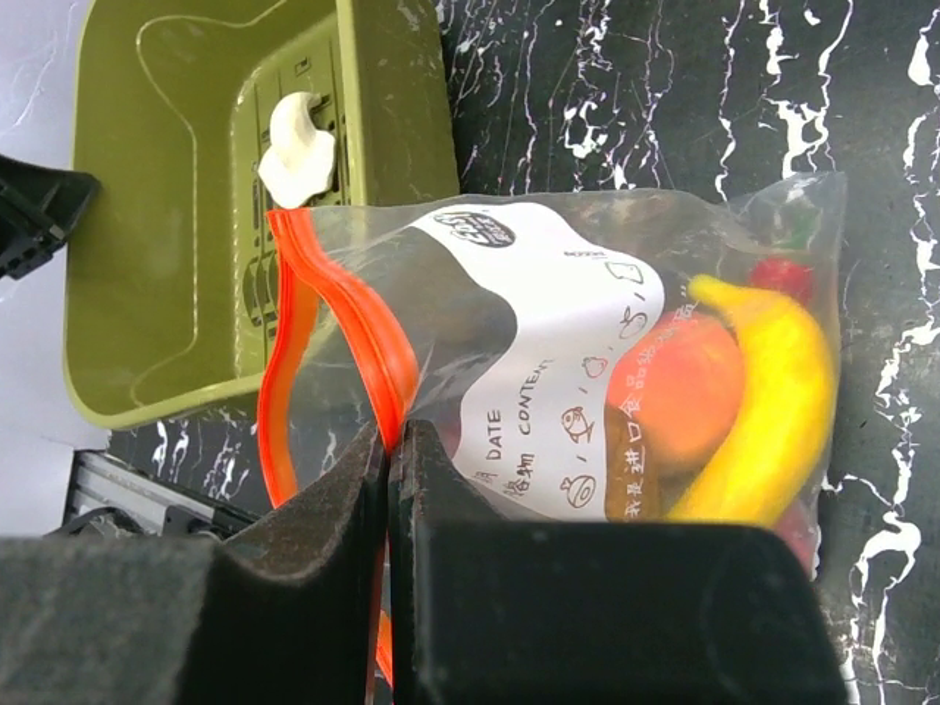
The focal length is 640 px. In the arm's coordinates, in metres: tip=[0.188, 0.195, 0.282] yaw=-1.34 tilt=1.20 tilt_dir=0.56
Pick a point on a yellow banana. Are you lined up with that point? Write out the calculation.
Yellow banana: pixel (745, 488)
Where the gripper would land if lowered straight down: (710, 464)
Error right in the image ≈ 0.041 m
Error up in the image ≈ -0.013 m
Image right, in the arm's axes = (cos(yaw), sin(yaw)) = (cos(-1.34), sin(-1.34)) = (0.229, -0.973)
Image up, in the arm's axes = (-sin(yaw), cos(yaw)) = (0.973, 0.229)
Move = error right × image right + error up × image up = 0.041 × (0.229, -0.973) + (-0.013) × (0.973, 0.229) = (-0.003, -0.043) m
Goal = tip + move = (0.188, 0.195) + (-0.003, -0.043) = (0.185, 0.152) m
Distance to move = √((-0.003)² + (-0.043)²) = 0.043 m
Lined up (within 0.02 m)? 0.043 ≥ 0.02, so no
